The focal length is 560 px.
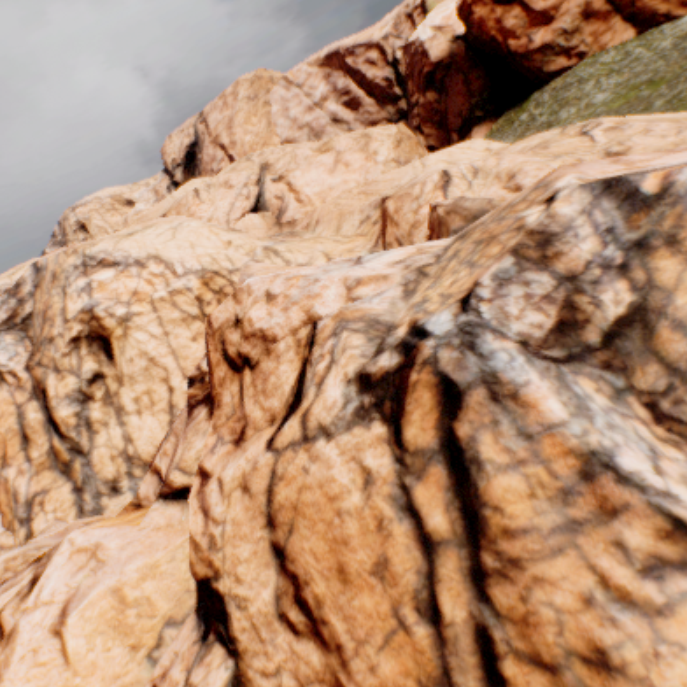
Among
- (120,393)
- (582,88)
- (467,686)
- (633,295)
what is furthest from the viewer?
(582,88)

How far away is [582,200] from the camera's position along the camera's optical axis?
7.92 m

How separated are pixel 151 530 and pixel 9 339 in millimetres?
18304

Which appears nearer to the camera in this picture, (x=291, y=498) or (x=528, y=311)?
(x=528, y=311)

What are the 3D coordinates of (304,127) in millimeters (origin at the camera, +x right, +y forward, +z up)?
(-5569, 74352, 29957)

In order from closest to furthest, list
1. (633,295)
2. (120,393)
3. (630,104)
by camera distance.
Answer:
(633,295) < (120,393) < (630,104)

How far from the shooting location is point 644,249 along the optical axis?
735 centimetres

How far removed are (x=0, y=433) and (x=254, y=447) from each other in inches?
814

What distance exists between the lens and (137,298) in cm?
2424

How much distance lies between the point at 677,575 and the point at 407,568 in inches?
112

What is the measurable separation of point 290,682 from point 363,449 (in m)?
3.68

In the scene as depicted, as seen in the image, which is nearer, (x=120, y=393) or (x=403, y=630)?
(x=403, y=630)

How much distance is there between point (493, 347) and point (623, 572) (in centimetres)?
250

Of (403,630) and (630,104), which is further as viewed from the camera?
(630,104)

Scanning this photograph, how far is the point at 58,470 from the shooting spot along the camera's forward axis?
23679 millimetres

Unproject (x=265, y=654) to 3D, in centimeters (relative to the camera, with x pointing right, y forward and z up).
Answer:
(-127, 907, -467)

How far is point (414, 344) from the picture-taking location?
7.98 m

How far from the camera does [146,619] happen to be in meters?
12.4

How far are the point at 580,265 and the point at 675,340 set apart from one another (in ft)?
4.50

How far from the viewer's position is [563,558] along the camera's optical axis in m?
6.22

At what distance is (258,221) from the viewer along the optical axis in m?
41.2

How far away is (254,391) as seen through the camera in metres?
11.2

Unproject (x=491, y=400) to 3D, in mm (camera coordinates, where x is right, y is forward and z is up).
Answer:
(1597, 6698, -590)
